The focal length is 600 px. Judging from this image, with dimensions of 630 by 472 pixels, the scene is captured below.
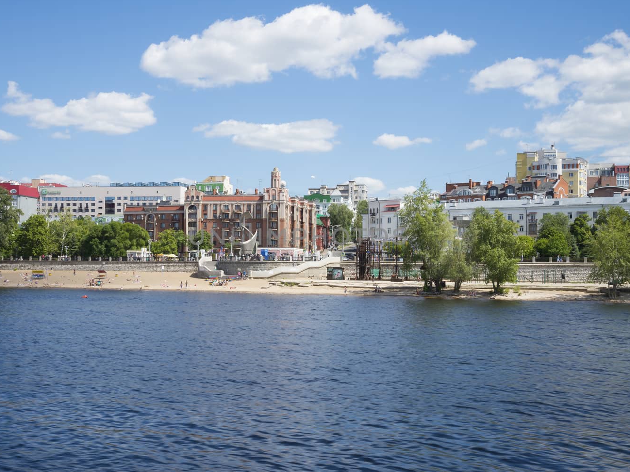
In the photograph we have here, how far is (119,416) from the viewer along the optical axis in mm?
27720

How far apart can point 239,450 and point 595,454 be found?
13976 mm

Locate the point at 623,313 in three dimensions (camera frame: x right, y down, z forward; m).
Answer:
(35.76, 9.01, 70.94)

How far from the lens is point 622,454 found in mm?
24011

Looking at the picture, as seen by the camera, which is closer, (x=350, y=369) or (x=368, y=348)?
(x=350, y=369)

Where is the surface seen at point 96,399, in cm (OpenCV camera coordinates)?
(-1122, 839, 3054)

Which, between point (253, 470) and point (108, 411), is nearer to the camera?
point (253, 470)

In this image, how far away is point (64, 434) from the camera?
82.8 feet

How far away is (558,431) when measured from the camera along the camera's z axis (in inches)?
1058

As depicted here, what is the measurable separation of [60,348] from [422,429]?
29810 mm

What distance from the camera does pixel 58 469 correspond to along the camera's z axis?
71.2 ft

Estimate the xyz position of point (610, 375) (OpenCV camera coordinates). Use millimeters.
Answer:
(18169, 8573, 37587)

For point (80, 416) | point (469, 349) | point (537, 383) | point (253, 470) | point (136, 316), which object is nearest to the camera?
point (253, 470)

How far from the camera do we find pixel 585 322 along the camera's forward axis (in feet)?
205

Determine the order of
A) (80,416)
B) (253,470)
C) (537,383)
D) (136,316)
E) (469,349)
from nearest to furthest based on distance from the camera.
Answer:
(253,470), (80,416), (537,383), (469,349), (136,316)

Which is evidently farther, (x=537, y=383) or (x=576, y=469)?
(x=537, y=383)

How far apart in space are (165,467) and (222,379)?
13.0 metres

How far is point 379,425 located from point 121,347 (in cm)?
2559

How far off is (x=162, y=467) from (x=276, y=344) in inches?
1016

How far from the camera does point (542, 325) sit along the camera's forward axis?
195 feet

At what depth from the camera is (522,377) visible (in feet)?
121

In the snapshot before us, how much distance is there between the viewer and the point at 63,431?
25570mm

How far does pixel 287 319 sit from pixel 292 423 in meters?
36.2
